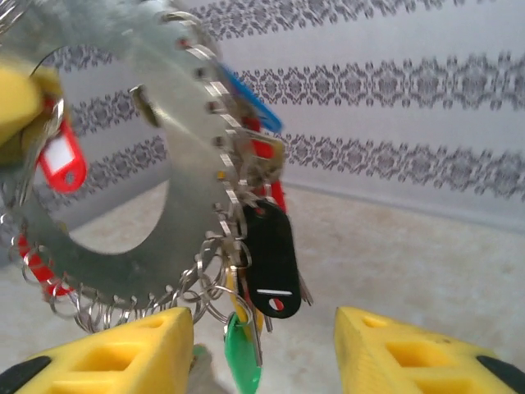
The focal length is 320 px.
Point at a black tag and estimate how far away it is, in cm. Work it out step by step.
Position in the image: (271, 258)
Edge pixels: (251, 261), (295, 256)
Apparent size = √((295 − 251)² + (261 − 256)²) = 44 px
Physical size ≈ 1.7 cm
Depth = focal length × physical size ÷ apparent size = 320 × 1.7 ÷ 44 = 12.4 cm
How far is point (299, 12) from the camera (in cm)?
55.4
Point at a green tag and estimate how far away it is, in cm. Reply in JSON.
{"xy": [242, 354], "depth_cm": 13.4}
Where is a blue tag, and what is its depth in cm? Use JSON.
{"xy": [250, 102], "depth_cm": 11.8}
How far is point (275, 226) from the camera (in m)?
0.115
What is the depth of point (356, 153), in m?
0.607
